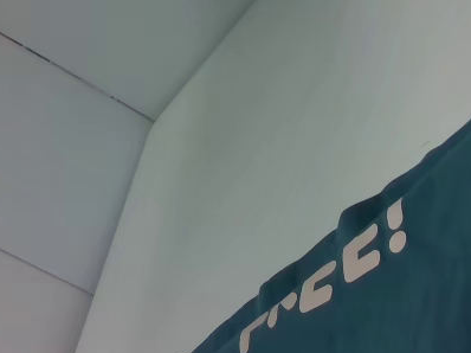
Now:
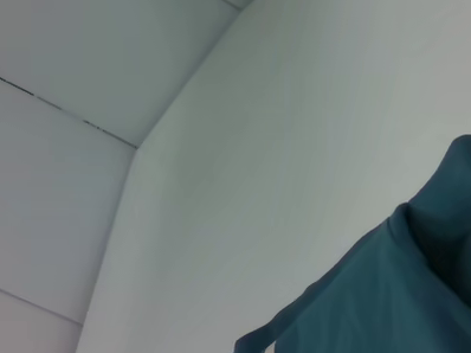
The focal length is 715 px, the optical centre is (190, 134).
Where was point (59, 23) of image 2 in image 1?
out of view
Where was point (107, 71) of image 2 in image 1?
[127, 42]
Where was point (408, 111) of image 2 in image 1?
[446, 99]
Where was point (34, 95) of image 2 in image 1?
[53, 62]
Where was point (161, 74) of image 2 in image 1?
[181, 47]
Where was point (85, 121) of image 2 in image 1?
[102, 91]
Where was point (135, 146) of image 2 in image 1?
[152, 119]
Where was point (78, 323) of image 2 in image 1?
[89, 293]
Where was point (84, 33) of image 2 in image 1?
[106, 2]
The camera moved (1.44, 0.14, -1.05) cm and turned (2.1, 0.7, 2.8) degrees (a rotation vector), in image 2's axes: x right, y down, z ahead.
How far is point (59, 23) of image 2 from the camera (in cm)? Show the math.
Match in image 1: out of view, so can't triangulate
Estimated depth ≈ 116.6 cm
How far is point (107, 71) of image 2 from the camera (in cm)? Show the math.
Match in image 1: (127, 42)
Lens distortion: small
With the camera's turn undone = (127, 42) rotated by (-2.1, -0.7, -2.8) degrees = (115, 72)
Parallax in x = 115 − 107 = 8 px, too small to triangulate
Estimated depth ≈ 123.4 cm
